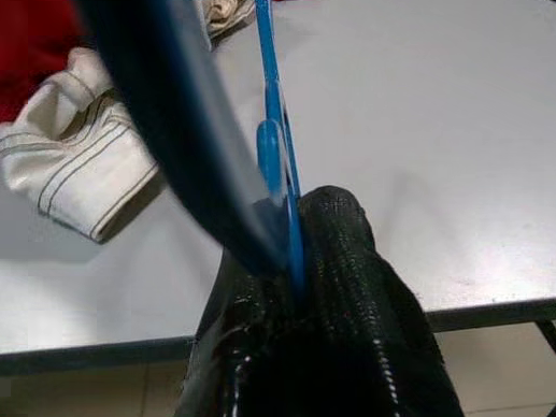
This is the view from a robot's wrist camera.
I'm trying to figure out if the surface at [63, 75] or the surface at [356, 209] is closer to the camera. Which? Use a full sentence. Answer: Of the two, the surface at [63, 75] and the surface at [356, 209], the one nearest the camera is the surface at [356, 209].
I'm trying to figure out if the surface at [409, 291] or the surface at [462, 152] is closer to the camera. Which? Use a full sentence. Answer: Of the two, the surface at [409, 291] and the surface at [462, 152], the one nearest the camera is the surface at [409, 291].
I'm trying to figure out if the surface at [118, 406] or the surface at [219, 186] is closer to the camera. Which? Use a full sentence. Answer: Of the two, the surface at [118, 406] and the surface at [219, 186], the one nearest the camera is the surface at [219, 186].
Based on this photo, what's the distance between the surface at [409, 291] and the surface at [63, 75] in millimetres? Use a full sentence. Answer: The real-world distance between the surface at [409, 291] and the surface at [63, 75] is approximately 235 mm.
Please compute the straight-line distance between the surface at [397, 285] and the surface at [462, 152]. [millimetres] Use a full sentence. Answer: The 3D distance between the surface at [397, 285] and the surface at [462, 152] comes to 239 mm.
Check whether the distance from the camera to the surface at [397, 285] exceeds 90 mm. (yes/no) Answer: no
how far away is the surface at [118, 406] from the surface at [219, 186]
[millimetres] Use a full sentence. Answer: Measured point to point, the surface at [219, 186] and the surface at [118, 406] are 951 mm apart.
